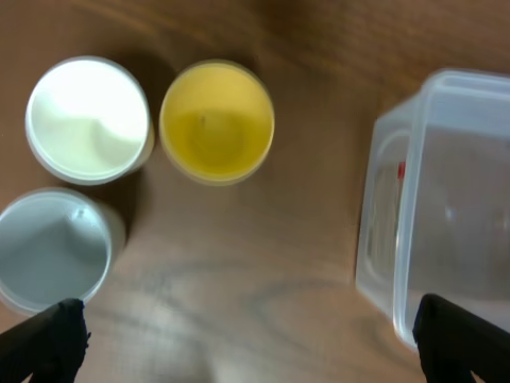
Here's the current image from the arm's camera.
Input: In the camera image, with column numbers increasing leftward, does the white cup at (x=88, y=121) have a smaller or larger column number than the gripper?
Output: larger
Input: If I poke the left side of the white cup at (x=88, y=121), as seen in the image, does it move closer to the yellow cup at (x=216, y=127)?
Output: yes
